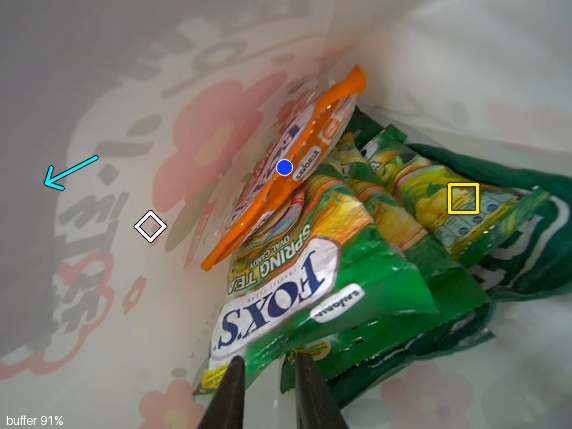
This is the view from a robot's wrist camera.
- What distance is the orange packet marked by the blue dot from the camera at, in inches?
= 5.9
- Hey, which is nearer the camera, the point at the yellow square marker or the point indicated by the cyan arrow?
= point indicated by the cyan arrow
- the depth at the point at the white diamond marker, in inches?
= 5.2
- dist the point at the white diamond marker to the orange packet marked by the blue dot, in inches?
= 3.3
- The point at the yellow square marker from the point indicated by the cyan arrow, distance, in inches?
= 7.6
